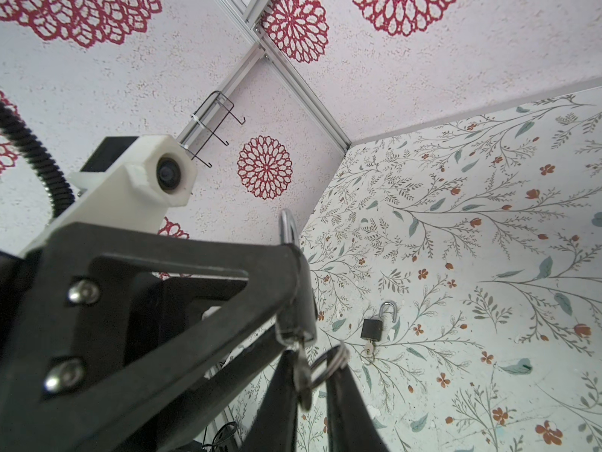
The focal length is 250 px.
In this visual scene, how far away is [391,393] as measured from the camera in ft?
1.08

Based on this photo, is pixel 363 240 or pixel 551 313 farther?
pixel 363 240

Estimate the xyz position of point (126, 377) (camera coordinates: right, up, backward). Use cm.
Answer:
(-4.5, -3.6, -6.8)

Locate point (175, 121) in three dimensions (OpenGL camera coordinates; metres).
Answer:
(-0.296, 0.234, -0.611)

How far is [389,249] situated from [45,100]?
2.303ft

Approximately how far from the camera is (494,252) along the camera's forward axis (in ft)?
1.06

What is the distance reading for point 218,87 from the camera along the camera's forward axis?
63.9cm

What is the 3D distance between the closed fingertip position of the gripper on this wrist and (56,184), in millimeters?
160

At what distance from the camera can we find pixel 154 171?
138 millimetres

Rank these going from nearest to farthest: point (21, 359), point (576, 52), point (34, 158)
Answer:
point (21, 359)
point (34, 158)
point (576, 52)

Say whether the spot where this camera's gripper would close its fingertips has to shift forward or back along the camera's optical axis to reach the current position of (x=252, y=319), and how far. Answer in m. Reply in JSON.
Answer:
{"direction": "back", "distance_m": 0.019}

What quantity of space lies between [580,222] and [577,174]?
6.9 cm

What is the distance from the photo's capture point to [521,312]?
10.75 inches

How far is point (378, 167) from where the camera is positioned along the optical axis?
2.042 feet

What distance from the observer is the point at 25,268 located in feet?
0.28

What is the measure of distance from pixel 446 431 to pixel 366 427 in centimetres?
29.7

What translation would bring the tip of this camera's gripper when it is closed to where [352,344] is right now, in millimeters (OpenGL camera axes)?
(81, -132, -315)

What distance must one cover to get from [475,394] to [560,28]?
496 millimetres

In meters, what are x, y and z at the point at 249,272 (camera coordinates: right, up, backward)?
(-0.017, -0.014, -0.083)

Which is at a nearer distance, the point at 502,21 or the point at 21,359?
the point at 21,359

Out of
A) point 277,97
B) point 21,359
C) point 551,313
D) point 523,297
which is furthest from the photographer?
point 277,97

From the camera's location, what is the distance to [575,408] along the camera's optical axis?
0.21 metres

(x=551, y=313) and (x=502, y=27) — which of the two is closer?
(x=551, y=313)

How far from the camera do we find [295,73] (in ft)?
2.38

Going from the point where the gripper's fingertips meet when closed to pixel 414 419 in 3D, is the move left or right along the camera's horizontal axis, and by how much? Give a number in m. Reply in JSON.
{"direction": "right", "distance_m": 0.130}

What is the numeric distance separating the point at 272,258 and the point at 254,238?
672mm

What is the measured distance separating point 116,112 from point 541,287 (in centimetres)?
77.9
